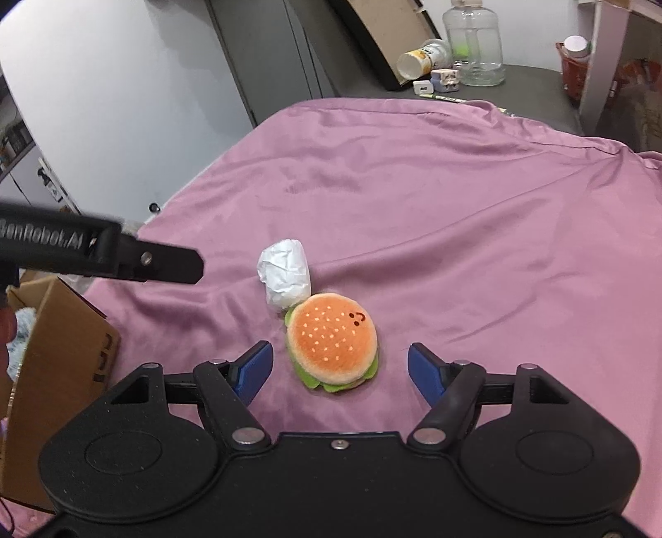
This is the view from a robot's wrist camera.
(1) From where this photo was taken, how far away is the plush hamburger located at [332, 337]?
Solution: 6.3 inches
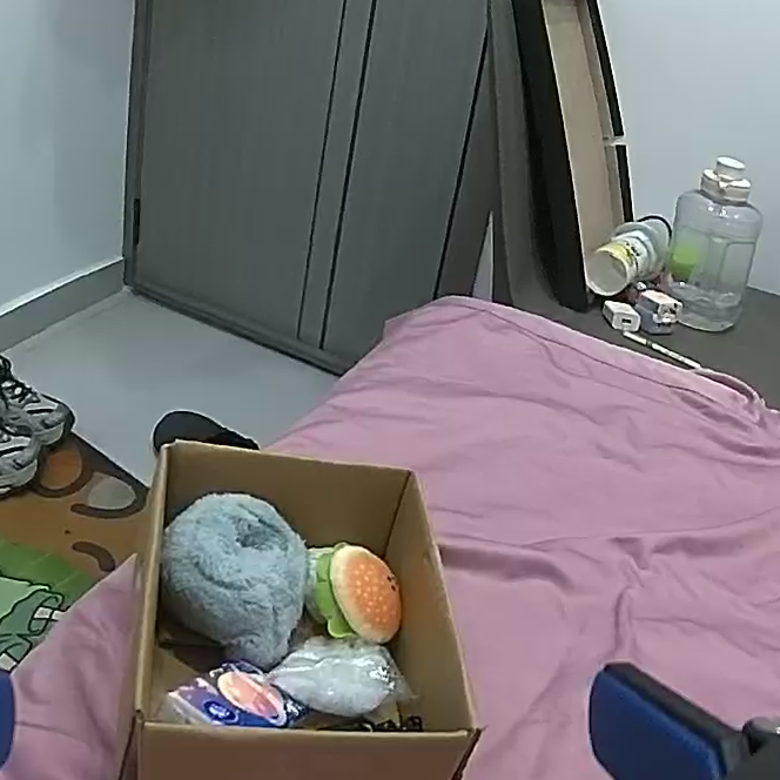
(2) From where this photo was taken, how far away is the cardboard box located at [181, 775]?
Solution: 15.2 inches
